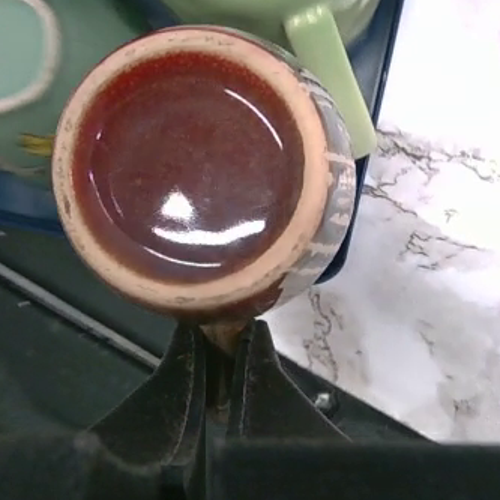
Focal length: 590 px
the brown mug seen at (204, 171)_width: 5.0 centimeters
